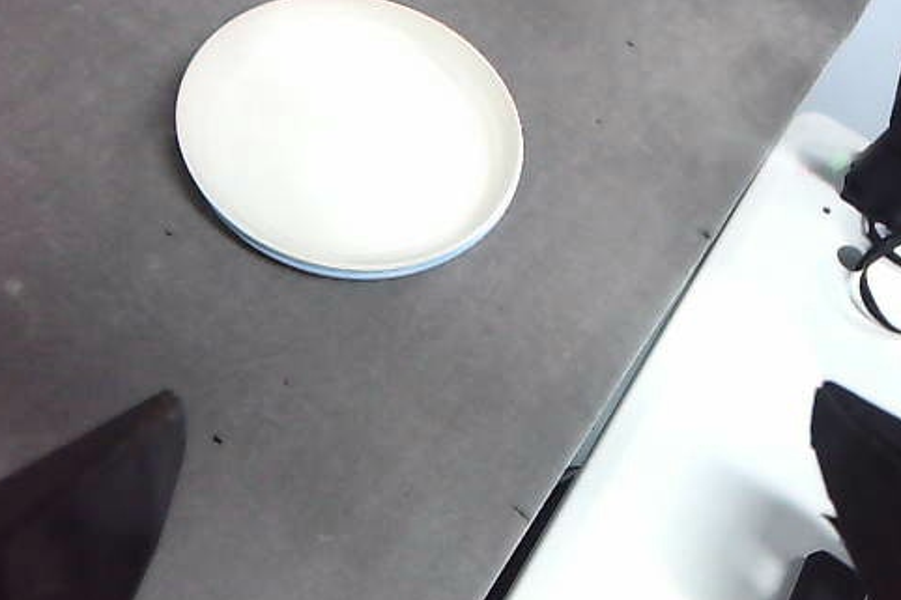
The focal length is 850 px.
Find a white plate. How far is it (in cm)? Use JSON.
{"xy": [348, 131], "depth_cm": 52.9}
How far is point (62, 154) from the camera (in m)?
0.49
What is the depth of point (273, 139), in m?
0.52
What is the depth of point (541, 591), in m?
0.43
